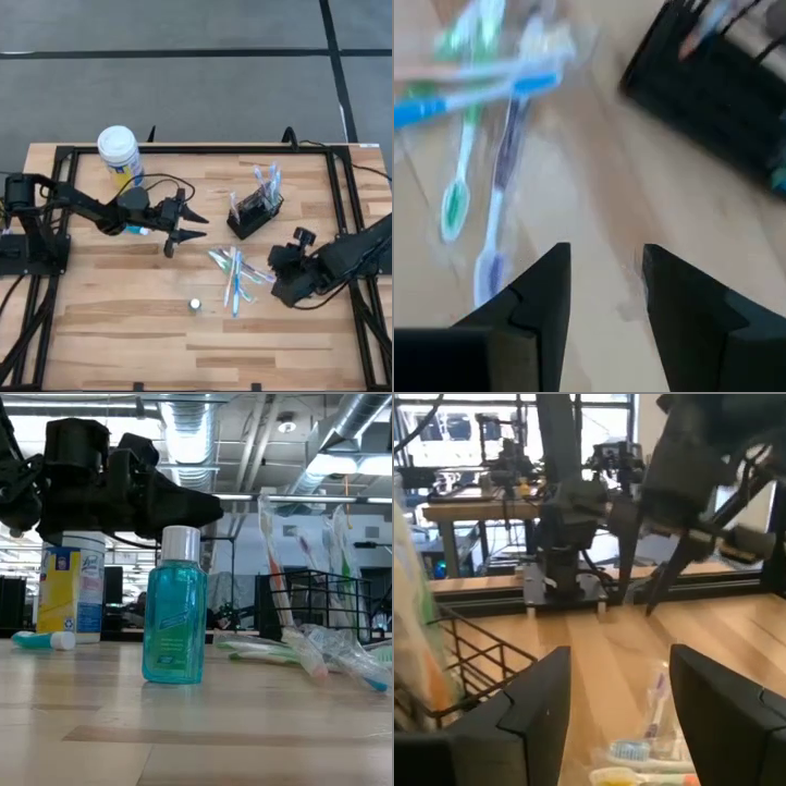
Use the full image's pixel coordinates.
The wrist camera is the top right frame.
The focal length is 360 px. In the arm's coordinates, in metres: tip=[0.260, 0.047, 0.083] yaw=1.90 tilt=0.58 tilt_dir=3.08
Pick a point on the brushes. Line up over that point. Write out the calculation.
Brushes: pixel (461, 163)
Spot straight below the gripper: (550, 258)
Offset right in the picture ≈ -0.052 m
Offset up in the picture ≈ 0.052 m
Picture right, in the arm's axes = (cos(yaw), sin(yaw)) = (cos(1.90), sin(1.90)) = (-0.323, 0.946)
Picture up, in the arm's axes = (-sin(yaw), cos(yaw)) = (-0.946, -0.323)
Move = offset right × picture right + offset up × picture up = -0.052 × (-0.323, 0.946) + 0.052 × (-0.946, -0.323) = (-0.032, -0.066) m
Goal = tip + move = (0.260, 0.047) + (-0.032, -0.066) = (0.228, -0.019) m
Length of the move = √((-0.032)² + (-0.066)²) = 0.073 m
Lined up already (within 0.02 m)? 0.073 ≥ 0.02, so no
